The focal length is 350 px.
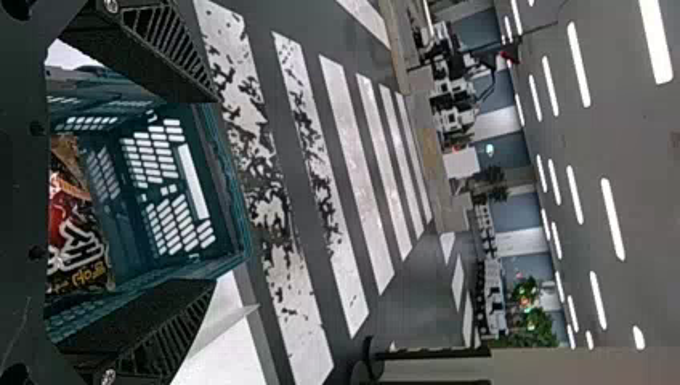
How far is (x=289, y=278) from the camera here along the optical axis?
6.491ft

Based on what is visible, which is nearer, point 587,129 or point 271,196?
point 271,196

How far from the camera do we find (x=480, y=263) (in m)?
11.985

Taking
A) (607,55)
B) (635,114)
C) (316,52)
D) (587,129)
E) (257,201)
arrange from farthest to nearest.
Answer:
1. (587,129)
2. (607,55)
3. (635,114)
4. (316,52)
5. (257,201)

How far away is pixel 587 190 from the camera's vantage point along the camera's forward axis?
20.472ft

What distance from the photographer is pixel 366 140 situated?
3745mm

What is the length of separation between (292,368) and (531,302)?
9472 mm

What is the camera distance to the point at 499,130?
12.142 meters

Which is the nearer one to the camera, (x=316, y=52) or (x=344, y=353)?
(x=344, y=353)

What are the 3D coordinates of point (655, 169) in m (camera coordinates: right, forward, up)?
(3.256, 3.563, 0.224)

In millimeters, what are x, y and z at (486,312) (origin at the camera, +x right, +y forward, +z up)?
(3532, 8345, -2926)

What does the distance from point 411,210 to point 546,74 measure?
16.144 ft

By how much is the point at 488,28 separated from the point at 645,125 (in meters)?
9.751

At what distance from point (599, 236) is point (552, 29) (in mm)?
3801

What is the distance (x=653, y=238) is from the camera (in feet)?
13.093

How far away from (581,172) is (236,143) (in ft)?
22.182

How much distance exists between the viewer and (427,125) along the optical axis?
288.10 inches

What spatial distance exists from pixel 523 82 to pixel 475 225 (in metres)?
5.136

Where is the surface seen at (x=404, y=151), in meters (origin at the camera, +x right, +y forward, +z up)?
(0.978, 5.266, 0.595)

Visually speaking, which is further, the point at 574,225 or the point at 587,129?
the point at 574,225

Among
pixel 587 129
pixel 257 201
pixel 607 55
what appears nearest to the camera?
pixel 257 201

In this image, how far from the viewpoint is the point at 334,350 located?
225.4cm

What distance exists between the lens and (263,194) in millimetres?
1928
